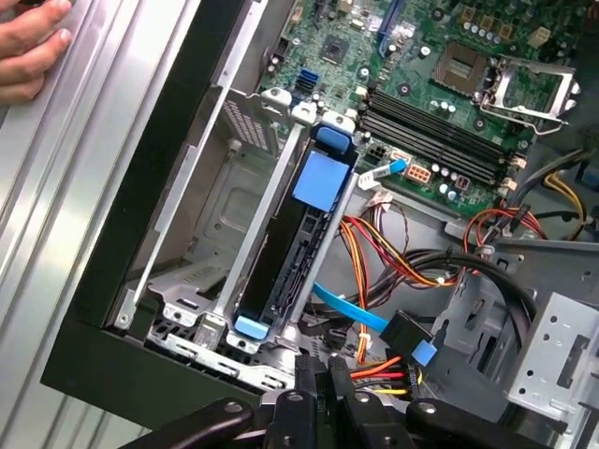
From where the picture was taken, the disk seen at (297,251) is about 7.7 in away.
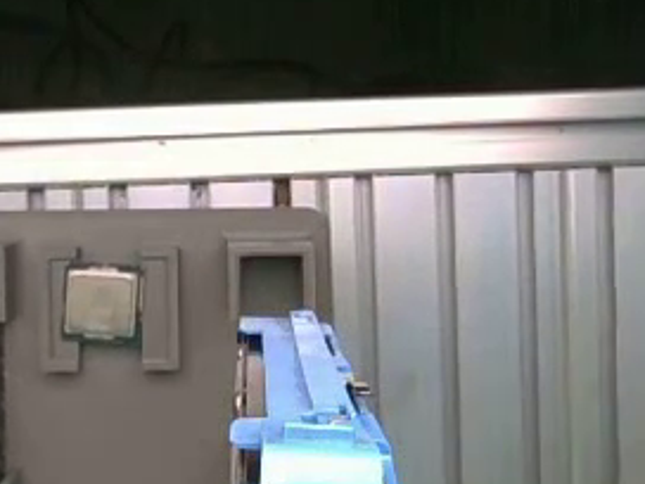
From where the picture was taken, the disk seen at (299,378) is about 7.1 in away.
